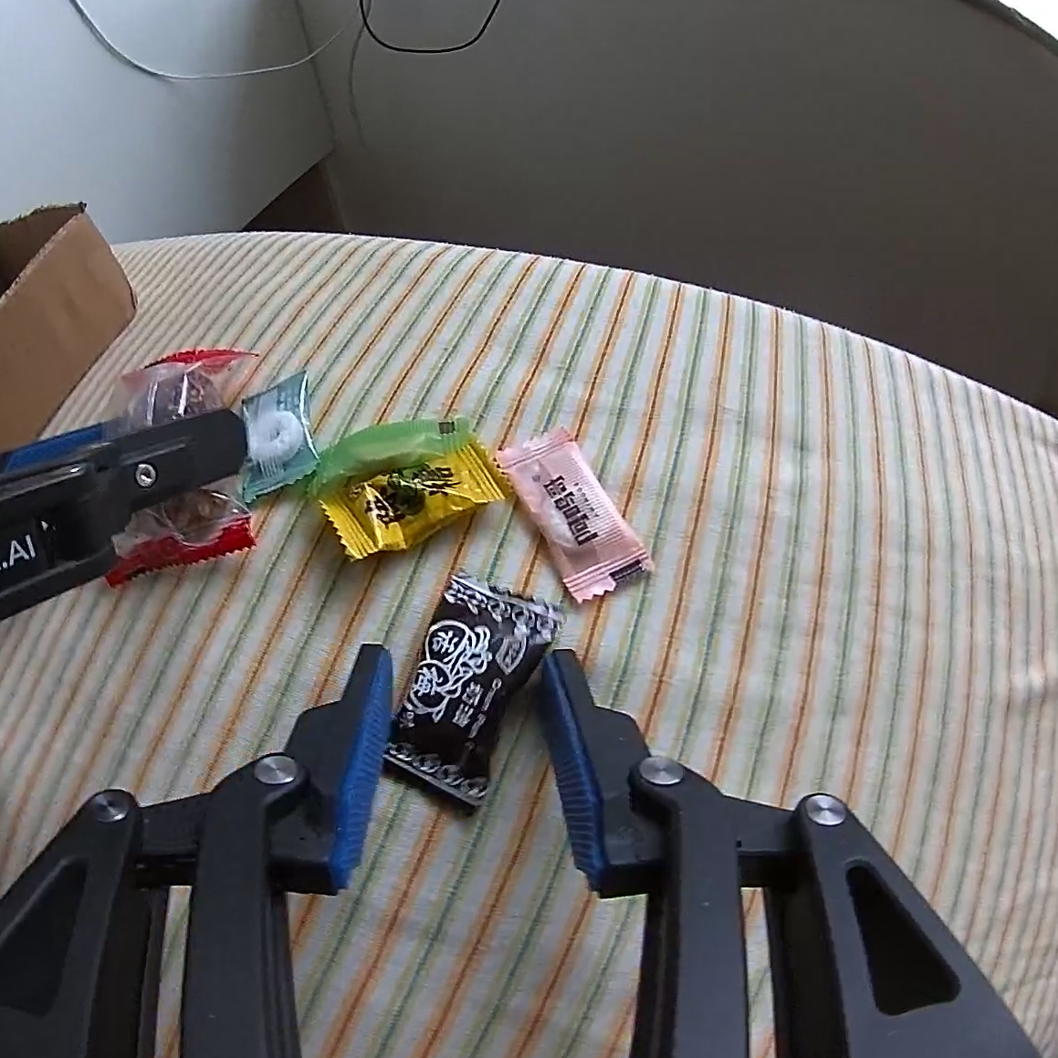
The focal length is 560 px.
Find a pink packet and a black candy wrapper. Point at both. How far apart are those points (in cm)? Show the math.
Pink packet: pixel (600, 552), depth: about 13.6 cm
Black candy wrapper: pixel (488, 639), depth: about 12.3 cm
Gap in the image plane: about 3.4 cm
Depth gap = 13.6 - 12.3 = 1.3 cm
Total distance = sqrt(gap in the image plane^2 + depth gap^2) = sqrt(3.4^2 + 1.3^2) = 3.6 cm
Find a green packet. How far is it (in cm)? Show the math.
Pixel: (387, 445)
Edge pixels: (317, 471), (468, 421)
Apparent span = sqrt((468 - 317)^2 + (471 - 421)^2) = 159 px
Actual span: about 4.5 cm
Depth = focal length * actual span / apparent span = 560 * 4.5 / 159 = 15.8 cm
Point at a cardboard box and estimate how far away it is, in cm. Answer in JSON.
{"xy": [1, 334], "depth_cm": 15.4}
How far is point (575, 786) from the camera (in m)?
0.08
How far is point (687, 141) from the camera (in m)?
0.42
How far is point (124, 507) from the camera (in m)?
0.11
